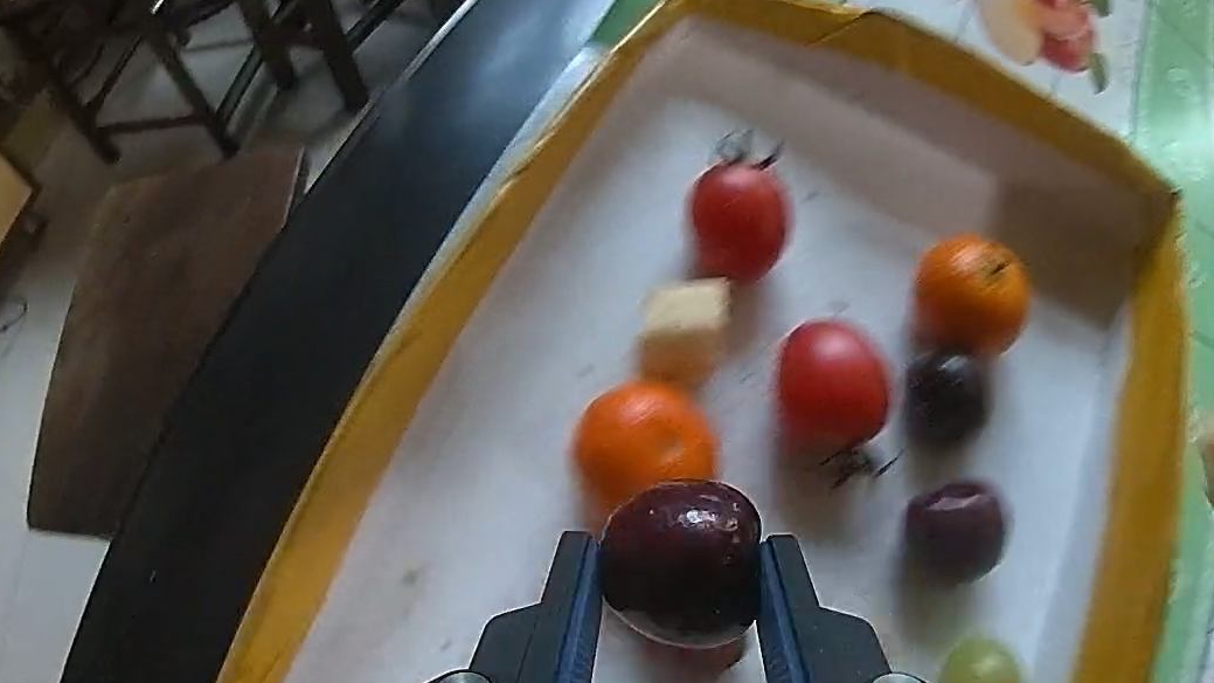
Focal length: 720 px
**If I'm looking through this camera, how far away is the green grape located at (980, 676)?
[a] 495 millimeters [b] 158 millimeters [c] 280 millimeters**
[b]

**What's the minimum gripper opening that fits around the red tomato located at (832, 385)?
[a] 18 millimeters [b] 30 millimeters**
[b]

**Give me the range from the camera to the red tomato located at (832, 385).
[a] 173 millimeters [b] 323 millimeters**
[a]

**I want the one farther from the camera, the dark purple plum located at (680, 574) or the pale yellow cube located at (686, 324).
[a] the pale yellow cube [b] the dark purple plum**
[a]

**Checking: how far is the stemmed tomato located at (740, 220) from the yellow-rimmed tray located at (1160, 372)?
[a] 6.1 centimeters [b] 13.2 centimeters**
[b]

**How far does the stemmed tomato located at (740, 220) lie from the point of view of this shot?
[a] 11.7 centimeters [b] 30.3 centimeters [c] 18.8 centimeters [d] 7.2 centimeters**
[c]

